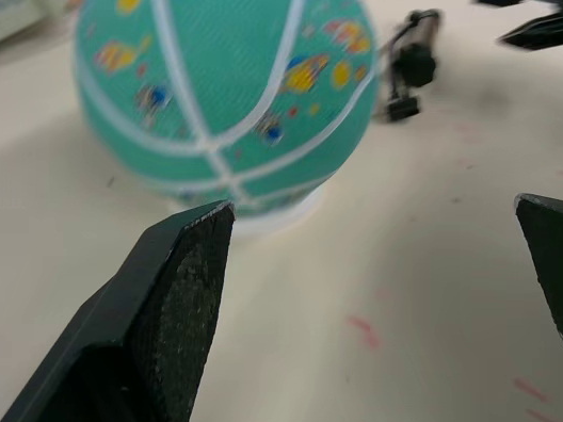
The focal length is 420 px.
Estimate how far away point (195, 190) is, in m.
0.19
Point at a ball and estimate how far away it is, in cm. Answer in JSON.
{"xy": [225, 47], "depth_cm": 17.3}
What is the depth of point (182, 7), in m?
0.17
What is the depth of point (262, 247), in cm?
25.4
